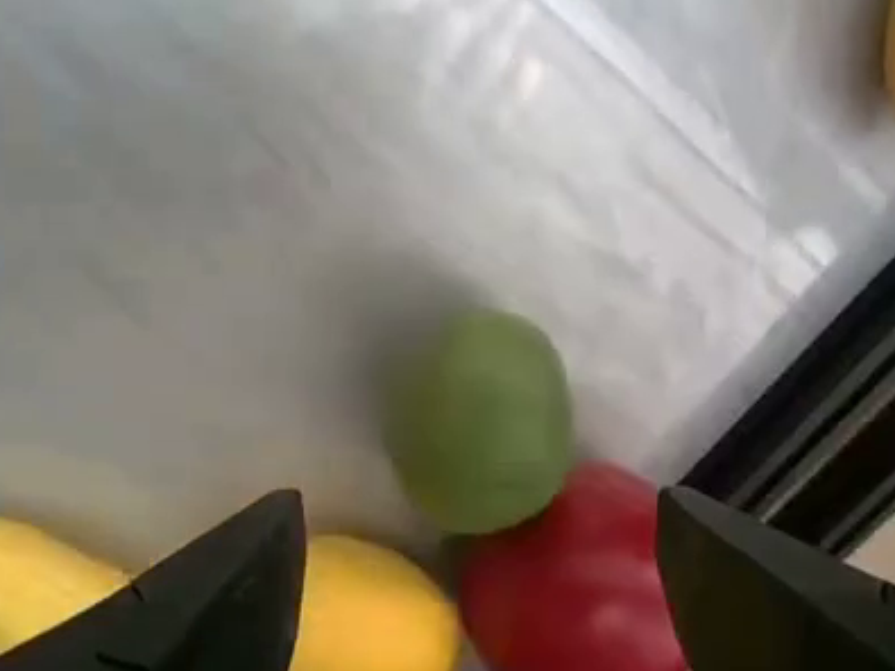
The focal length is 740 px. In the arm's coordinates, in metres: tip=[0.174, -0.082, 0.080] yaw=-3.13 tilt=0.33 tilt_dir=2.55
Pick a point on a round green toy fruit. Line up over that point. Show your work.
Round green toy fruit: at (486, 418)
Going straight down, the gripper lands at: (360, 295)
Error right in the image ≈ 0.021 m
Error up in the image ≈ -0.017 m
Image right, in the arm's axes = (cos(yaw), sin(yaw)) = (cos(-3.13), sin(-3.13)) = (-1.000, -0.012)
Image up, in the arm's axes = (-sin(yaw), cos(yaw)) = (0.012, -1.000)
Move = error right * image right + error up * image up = 0.021 * (-1.000, -0.012) + (-0.017) * (0.012, -1.000) = (-0.021, 0.017) m
Goal = tip + move = (0.174, -0.082) + (-0.021, 0.017) = (0.153, -0.065) m
Length of the move = sqrt((-0.021)^2 + 0.017^2) = 0.027 m
Lined up before moving (within 0.02 m)? 0.027 >= 0.02, so no
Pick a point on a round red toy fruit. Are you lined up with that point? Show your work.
Round red toy fruit: at (576, 592)
Going straight down, the gripper lands at: (360, 295)
Error right in the image ≈ 0.039 m
Error up in the image ≈ -0.059 m
Image right, in the arm's axes = (cos(yaw), sin(yaw)) = (cos(-3.13), sin(-3.13)) = (-1.000, -0.012)
Image up, in the arm's axes = (-sin(yaw), cos(yaw)) = (0.012, -1.000)
Move = error right * image right + error up * image up = 0.039 * (-1.000, -0.012) + (-0.059) * (0.012, -1.000) = (-0.040, 0.059) m
Goal = tip + move = (0.174, -0.082) + (-0.040, 0.059) = (0.134, -0.023) m
Length of the move = sqrt((-0.040)^2 + 0.059^2) = 0.071 m
Lined up (within 0.02 m)? 0.071 >= 0.02, so no
